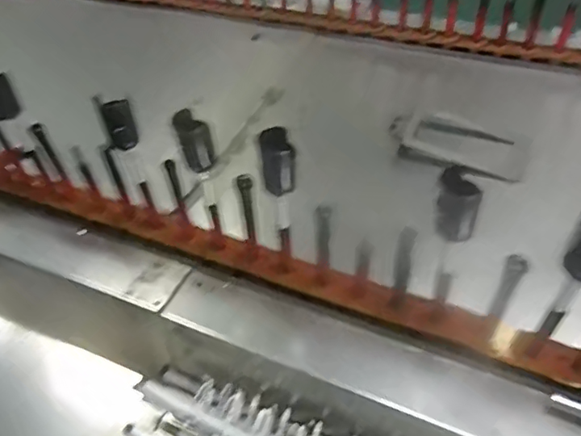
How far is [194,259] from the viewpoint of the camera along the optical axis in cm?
75.4

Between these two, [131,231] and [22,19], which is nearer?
[131,231]

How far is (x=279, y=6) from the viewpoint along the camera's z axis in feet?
3.920

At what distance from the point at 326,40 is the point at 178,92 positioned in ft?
1.150

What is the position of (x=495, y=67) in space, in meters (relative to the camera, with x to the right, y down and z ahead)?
(0.405, -0.298, 1.033)

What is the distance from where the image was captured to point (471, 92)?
106.6 centimetres

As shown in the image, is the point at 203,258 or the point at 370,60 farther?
the point at 370,60

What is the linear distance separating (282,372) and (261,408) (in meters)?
0.054

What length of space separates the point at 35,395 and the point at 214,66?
2.533ft

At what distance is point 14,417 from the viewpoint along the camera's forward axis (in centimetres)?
102.4

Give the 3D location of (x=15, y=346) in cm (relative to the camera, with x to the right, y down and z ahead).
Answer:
(-55.0, 25.7, 106.3)

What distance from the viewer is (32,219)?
0.862 m

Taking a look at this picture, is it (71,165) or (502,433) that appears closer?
(502,433)

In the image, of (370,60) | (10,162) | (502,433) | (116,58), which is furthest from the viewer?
(116,58)

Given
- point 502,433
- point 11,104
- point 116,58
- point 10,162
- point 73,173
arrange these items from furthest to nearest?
point 116,58, point 10,162, point 73,173, point 11,104, point 502,433

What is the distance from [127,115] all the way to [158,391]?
377 millimetres

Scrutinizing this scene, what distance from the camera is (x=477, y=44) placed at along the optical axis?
3.348 ft

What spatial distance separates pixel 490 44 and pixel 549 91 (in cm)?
14.7

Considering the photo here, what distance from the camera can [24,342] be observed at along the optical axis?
1.067 metres

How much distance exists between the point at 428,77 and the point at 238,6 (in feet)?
1.601

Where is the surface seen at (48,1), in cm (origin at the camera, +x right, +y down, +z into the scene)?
(-64.9, -58.0, 139.2)

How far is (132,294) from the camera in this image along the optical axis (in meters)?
0.730

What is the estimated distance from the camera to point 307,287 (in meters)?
0.700
